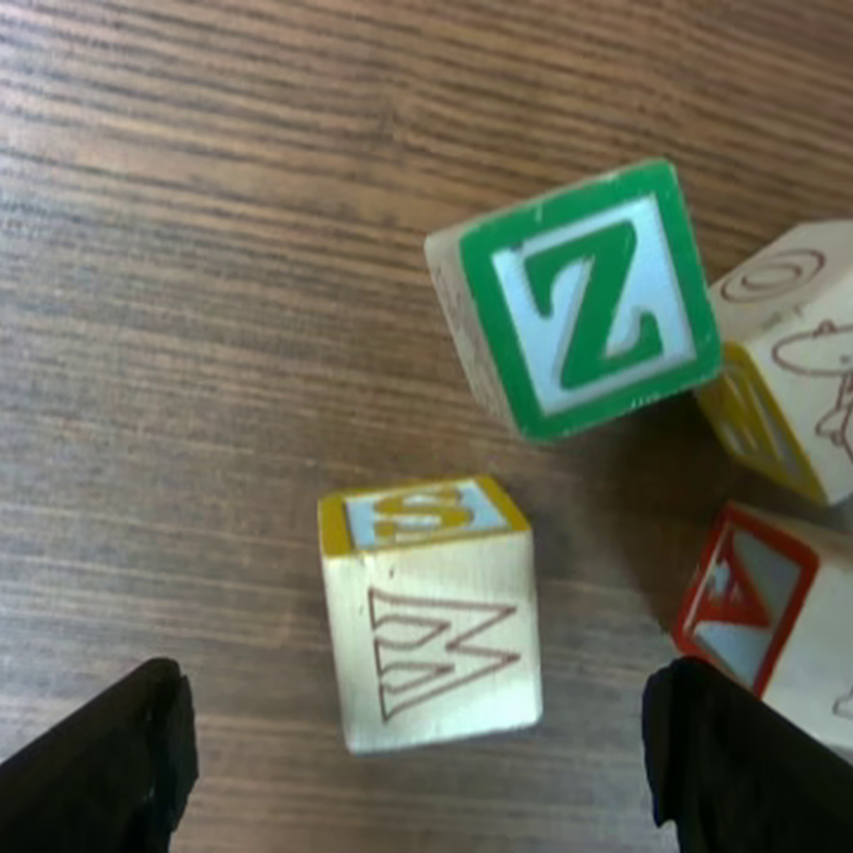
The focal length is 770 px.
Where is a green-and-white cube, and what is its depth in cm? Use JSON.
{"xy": [569, 276], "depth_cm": 9.9}
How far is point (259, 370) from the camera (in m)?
0.13
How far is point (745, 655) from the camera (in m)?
0.12
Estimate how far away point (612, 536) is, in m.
0.14
